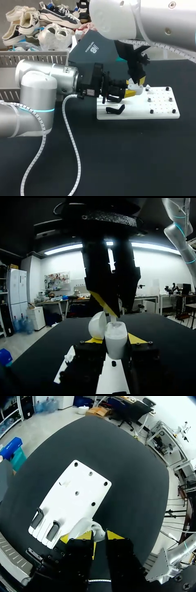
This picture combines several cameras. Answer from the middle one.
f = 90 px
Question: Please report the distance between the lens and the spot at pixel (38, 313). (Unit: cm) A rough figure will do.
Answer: Roughly 228 cm

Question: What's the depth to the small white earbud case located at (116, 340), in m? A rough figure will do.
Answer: Roughly 0.08 m

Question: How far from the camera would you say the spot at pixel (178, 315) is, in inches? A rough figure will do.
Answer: Roughly 76 in

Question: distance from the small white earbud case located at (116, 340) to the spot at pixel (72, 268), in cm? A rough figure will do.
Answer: Roughly 341 cm

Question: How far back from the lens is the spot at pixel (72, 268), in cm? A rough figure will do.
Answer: Roughly 320 cm

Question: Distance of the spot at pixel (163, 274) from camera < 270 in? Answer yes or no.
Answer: Yes

